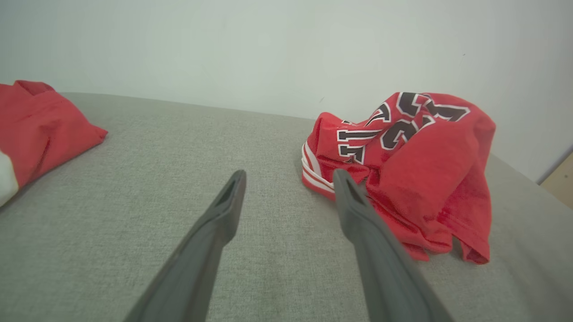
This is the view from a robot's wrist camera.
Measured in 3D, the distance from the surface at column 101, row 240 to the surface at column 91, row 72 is 53 cm.
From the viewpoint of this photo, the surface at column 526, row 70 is 66 cm away.
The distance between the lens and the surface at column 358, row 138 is 22 cm.
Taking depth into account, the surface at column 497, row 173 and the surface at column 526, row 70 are 54 cm apart.
